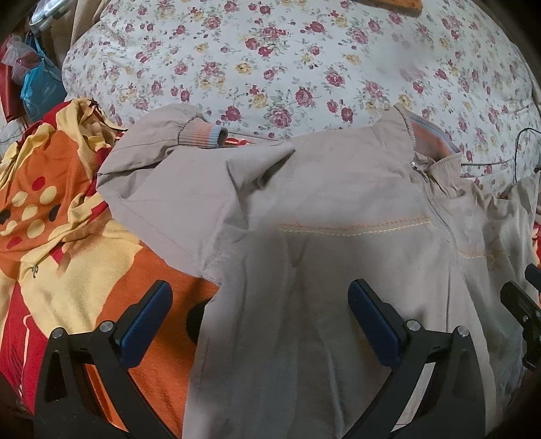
Prompt: Depth estimate for the orange blanket near (84, 263), please. [millimeters]
Write 'NOT_FOUND' for anything that's not in the picture.
Response: 142 millimetres

Prompt: Estimate the distance between the camera and the point at (394, 250). [millimeters]
Response: 125 millimetres

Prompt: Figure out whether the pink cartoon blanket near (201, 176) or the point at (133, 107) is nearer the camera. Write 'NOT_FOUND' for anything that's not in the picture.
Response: NOT_FOUND

